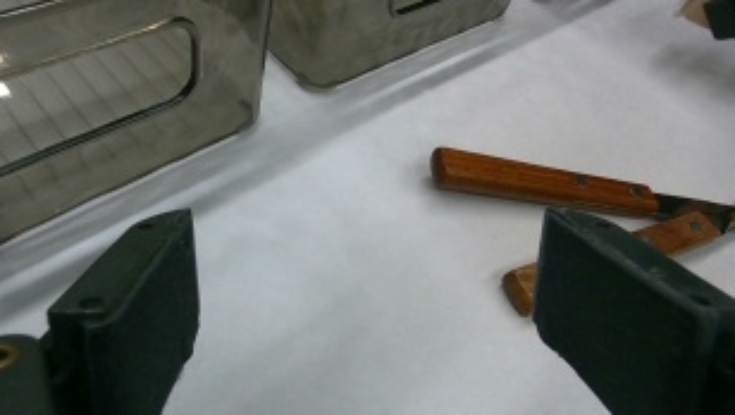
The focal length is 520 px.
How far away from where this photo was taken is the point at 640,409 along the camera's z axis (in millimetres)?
79

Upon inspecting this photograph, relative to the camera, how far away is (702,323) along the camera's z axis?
6.8cm

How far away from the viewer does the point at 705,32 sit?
358 millimetres

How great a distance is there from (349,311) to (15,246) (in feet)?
0.354

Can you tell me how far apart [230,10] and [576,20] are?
248 millimetres

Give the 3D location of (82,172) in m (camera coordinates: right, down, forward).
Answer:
(-0.089, -0.011, 0.155)

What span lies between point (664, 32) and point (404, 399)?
1.017ft

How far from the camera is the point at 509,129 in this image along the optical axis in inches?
9.73

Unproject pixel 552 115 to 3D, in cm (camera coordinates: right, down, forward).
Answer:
(9.0, -4.5, 26.2)

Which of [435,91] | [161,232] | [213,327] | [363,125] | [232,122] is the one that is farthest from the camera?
[435,91]

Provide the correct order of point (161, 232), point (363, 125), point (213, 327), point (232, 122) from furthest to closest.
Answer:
1. point (363, 125)
2. point (232, 122)
3. point (213, 327)
4. point (161, 232)

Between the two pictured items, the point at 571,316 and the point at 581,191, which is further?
the point at 581,191

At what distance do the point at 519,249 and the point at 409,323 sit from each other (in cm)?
5.9

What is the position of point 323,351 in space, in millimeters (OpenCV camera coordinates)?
(-14, 45, 160)

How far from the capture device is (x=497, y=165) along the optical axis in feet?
0.689

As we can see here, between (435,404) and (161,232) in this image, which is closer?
(161,232)

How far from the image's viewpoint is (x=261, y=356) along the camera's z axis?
0.154 metres

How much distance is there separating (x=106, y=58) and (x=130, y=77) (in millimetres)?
13

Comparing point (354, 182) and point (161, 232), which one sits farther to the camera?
point (354, 182)

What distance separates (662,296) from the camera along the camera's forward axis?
7.3 centimetres

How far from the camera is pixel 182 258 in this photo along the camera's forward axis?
0.288ft

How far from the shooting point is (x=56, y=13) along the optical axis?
114 mm

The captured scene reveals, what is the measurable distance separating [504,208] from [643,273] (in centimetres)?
14.0
